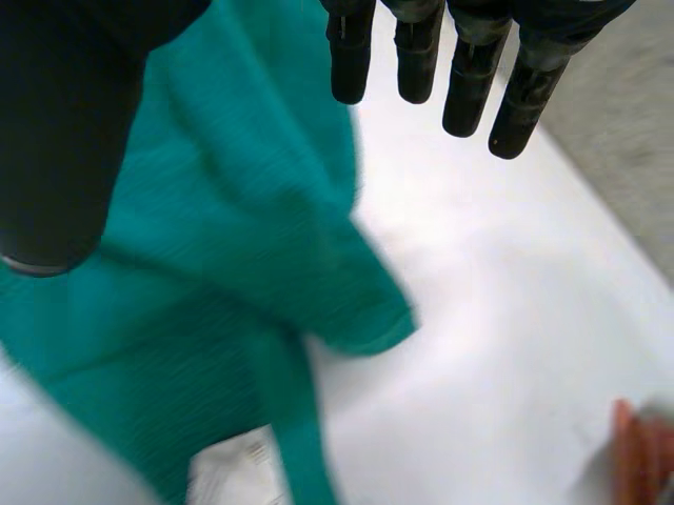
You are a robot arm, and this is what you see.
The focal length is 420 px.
the surface at column 510, row 223 depth from viewpoint: 42.7 centimeters
camera-nearest of the surface at column 471, row 407 and the surface at column 318, row 478: The surface at column 318, row 478
the surface at column 392, row 117 range from camera: 42.6 centimeters
farther one between the surface at column 121, row 352 and the surface at column 515, row 487: The surface at column 515, row 487
the surface at column 169, row 345 camera range: 19.8 centimeters
the surface at column 471, row 407 to the surface at column 515, row 487 straight line: 5.1 centimeters
true distance the surface at column 510, row 223 to the surface at column 169, row 345: 35.5 centimeters
